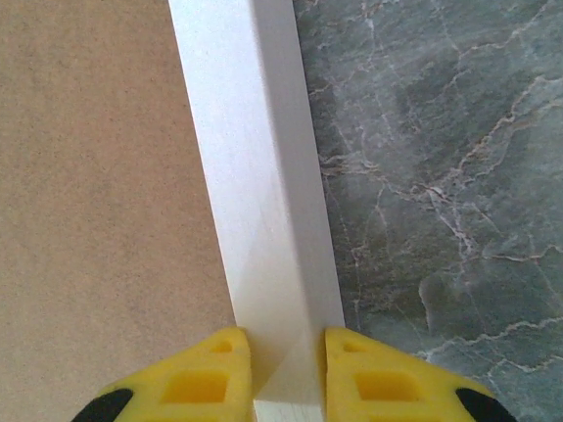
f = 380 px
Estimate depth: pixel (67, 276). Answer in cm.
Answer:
about 15 centimeters
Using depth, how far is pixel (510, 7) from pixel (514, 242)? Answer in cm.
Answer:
about 5 centimeters
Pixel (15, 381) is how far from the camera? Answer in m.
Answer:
about 0.18 meters
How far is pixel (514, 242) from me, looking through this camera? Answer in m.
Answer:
about 0.09 meters
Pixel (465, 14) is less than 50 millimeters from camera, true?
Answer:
no
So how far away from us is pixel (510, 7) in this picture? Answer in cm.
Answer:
about 8 centimeters
